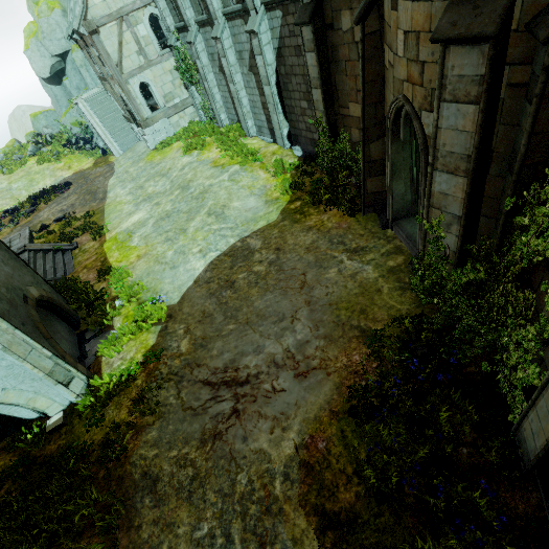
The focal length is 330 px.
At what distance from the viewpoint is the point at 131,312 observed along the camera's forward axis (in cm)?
1146

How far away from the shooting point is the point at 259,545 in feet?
18.5

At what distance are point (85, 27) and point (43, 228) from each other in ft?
38.6

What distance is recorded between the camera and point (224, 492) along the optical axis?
21.2 ft

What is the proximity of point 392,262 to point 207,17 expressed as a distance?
53.6 ft

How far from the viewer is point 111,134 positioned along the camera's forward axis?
27.8 m

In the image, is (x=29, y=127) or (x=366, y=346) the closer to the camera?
(x=366, y=346)

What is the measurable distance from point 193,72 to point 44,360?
68.6 feet

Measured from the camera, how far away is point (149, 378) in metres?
8.77

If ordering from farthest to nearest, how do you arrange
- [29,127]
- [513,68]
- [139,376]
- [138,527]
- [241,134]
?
[29,127], [241,134], [139,376], [138,527], [513,68]

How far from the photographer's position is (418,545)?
194 inches

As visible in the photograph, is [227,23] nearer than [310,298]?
No

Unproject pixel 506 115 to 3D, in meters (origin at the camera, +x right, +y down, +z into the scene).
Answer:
(3.76, -2.56, 5.57)

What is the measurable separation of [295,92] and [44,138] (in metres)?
33.7

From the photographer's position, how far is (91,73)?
106 feet

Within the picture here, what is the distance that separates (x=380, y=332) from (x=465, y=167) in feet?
12.5

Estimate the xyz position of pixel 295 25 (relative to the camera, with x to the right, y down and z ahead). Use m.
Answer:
(0.71, -8.40, 11.81)

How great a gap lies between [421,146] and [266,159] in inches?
409

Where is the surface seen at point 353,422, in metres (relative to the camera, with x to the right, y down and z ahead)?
(1.61, 3.02, 6.63)

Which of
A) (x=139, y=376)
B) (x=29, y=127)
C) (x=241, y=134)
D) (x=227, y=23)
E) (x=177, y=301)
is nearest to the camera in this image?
(x=139, y=376)

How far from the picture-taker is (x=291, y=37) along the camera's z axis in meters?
13.2

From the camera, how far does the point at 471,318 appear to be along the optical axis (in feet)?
23.2

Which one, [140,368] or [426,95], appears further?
[140,368]
